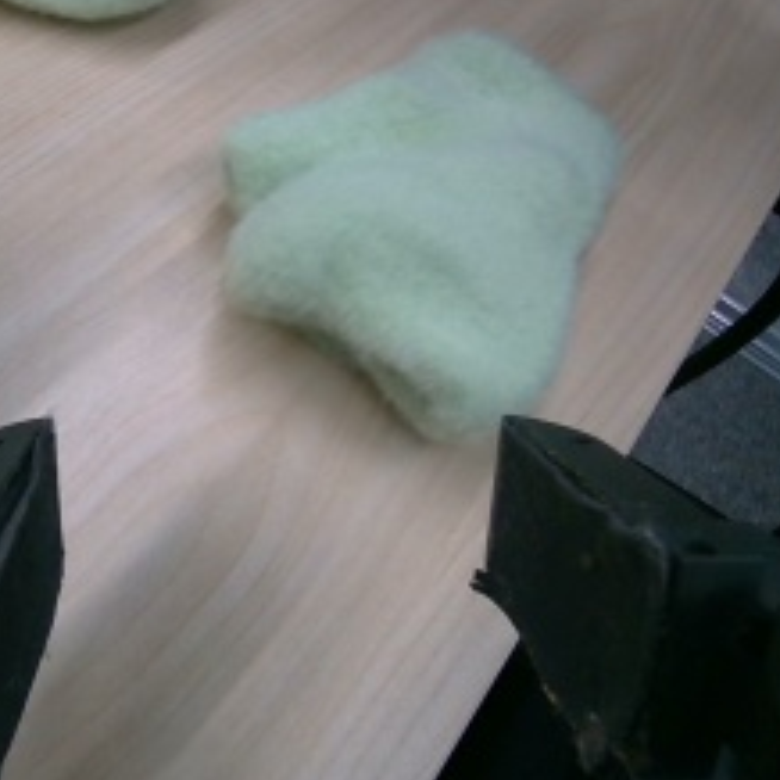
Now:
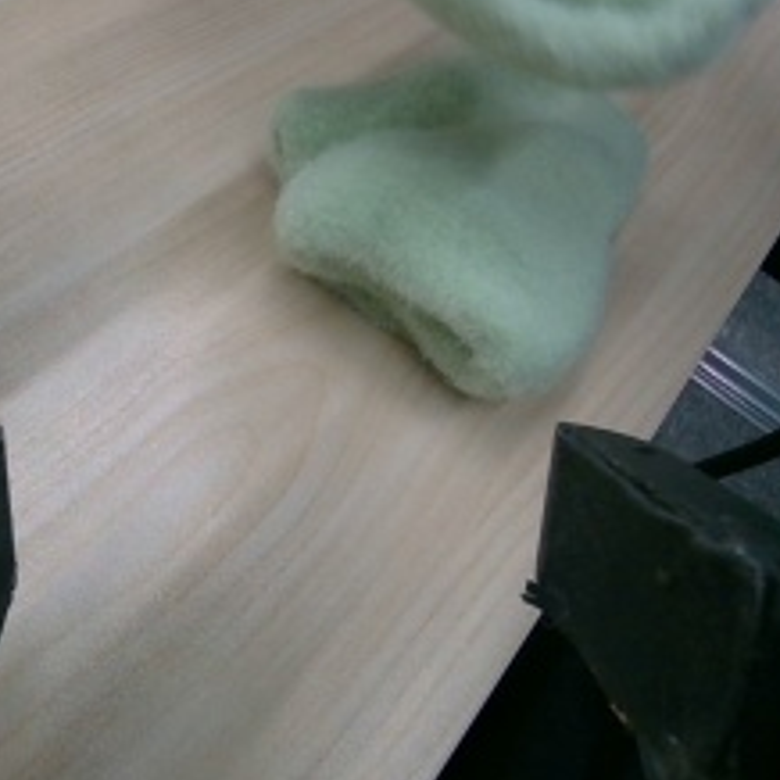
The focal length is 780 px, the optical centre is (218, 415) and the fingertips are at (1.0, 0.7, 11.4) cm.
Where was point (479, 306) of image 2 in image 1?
[435, 356]
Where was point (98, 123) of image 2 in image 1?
[43, 155]
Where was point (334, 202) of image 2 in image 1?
[282, 252]
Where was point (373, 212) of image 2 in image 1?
[323, 260]
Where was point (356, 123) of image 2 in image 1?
[309, 148]
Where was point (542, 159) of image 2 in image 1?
[501, 184]
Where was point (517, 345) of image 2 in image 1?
[474, 394]
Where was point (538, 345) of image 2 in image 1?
[497, 392]
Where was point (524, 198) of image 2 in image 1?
[482, 231]
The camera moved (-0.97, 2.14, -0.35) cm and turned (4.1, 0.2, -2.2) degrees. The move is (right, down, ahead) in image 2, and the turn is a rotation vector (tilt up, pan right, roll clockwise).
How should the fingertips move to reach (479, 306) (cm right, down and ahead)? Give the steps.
In image 1: (435, 356)
Lens distortion: small
With the camera's turn undone = (435, 356) rotated by (-4.1, -0.2, 2.2) degrees = (433, 420)
Disparity in y = 420 - 306 = 114 px
Pixels from centre = 420 - 415 = 5 px
Depth = (focal length * move down - pixels from centre * move ahead) / disparity = (780 * 2.14 - 5 * (-0.35)) / 114 = (1669.2 - (-1.75)) / 114 = 1670.95 / 114 = 14.7 cm
Right of the camera = (x - centre x) * depth / focal length = (479 - 218) * 14.7 / 780 = 4.9 cm
Down from the camera = (y - centre y) * depth / focal length = (306 - 415) * 14.7 / 780 = -2.1 cm
From the fingertips = (right, down, depth) - fingertips = (4.9, -2.1, 14.7) - (1.0, 0.7, 11.4) = (3.9, -2.8, 3.3) cm
Between the fingers? no
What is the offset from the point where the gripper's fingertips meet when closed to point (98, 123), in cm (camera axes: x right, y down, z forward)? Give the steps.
In image 1: (43, 155)
Lens distortion: small
With the camera's turn undone = (43, 155) rotated by (-4.1, -0.2, 2.2) degrees = (53, 209)
Disparity in y = 209 - 123 = 86 px
Pixels from centre = 209 - 415 = -206 px
Depth = (focal length * move down - pixels from centre * move ahead) / disparity = (780 * 2.14 - (-206) * (-0.35)) / 86 = (1669.2 - 72.1) / 86 = 1597.1 / 86 = 18.6 cm
Right of the camera = (x - centre x) * depth / focal length = (98 - 218) * 18.6 / 780 = -2.9 cm
Down from the camera = (y - centre y) * depth / focal length = (123 - 415) * 18.6 / 780 = -7.0 cm
From the fingertips = (right, down, depth) - fingertips = (-2.9, -7.0, 18.6) - (1.0, 0.7, 11.4) = (-3.9, -7.7, 7.2) cm
Between the fingers? no
